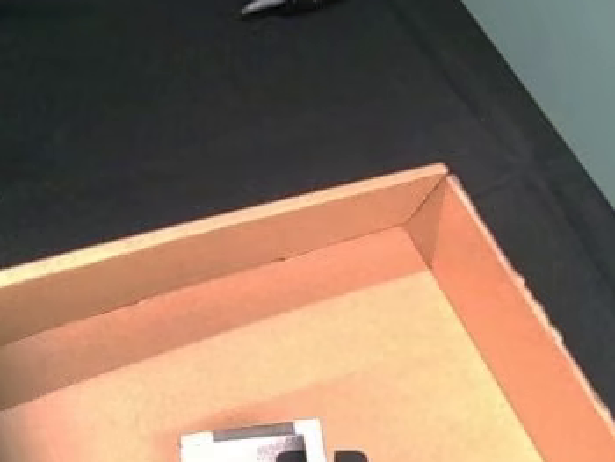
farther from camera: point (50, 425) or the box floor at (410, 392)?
box floor at (410, 392)
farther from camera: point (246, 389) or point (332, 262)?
point (332, 262)
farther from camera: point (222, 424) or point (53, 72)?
point (53, 72)
